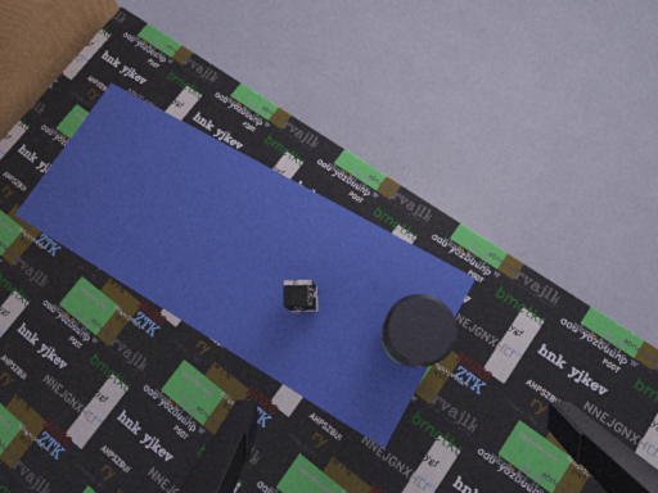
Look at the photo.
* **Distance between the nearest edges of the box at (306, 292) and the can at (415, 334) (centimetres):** 7.6
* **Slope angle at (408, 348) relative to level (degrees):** 1
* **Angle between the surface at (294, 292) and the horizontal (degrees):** 0
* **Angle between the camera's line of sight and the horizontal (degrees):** 76
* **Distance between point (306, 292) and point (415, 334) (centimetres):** 12.8
